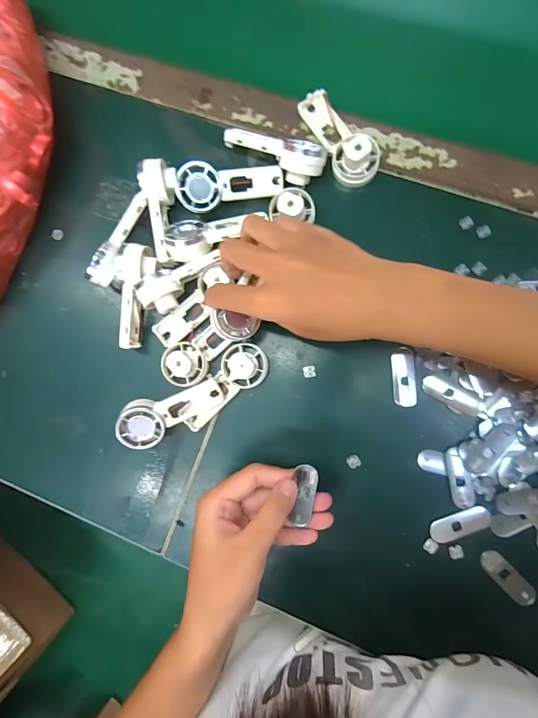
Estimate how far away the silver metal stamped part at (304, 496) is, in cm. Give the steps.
Edge pixels: (307, 464), (299, 528)
Physical span ≈ 4.8 cm
Apparent span = sqrt((307 - 299)^2 + (528 - 464)^2) = 64 px
Focal length ≈ 360 px
Distance from the camera = focal length * physical span / apparent span = 360 * 4.8 / 64 = 27.0 cm
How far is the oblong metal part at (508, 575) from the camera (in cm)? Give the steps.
Edge pixels: (482, 552), (533, 604)
Physical span ≈ 5.9 cm
Apparent span = sqrt((533 - 482)^2 + (604 - 552)^2) = 73 px
Distance from the camera = focal length * physical span / apparent span = 360 * 5.9 / 73 = 29.1 cm
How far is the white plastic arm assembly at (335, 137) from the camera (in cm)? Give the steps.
Edge pixels: (315, 90), (369, 183)
Physical span ≈ 9.4 cm
Apparent span = sqrt((369 - 315)^2 + (183 - 90)^2) = 108 px
Distance from the camera = focal length * physical span / apparent span = 360 * 9.4 / 108 = 31.3 cm
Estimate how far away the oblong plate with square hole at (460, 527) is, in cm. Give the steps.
Edge pixels: (430, 537), (490, 514)
Physical span ≈ 5.4 cm
Apparent span = sqrt((490 - 430)^2 + (537 - 514)^2) = 64 px
Distance from the camera = focal length * physical span / apparent span = 360 * 5.4 / 64 = 30.4 cm
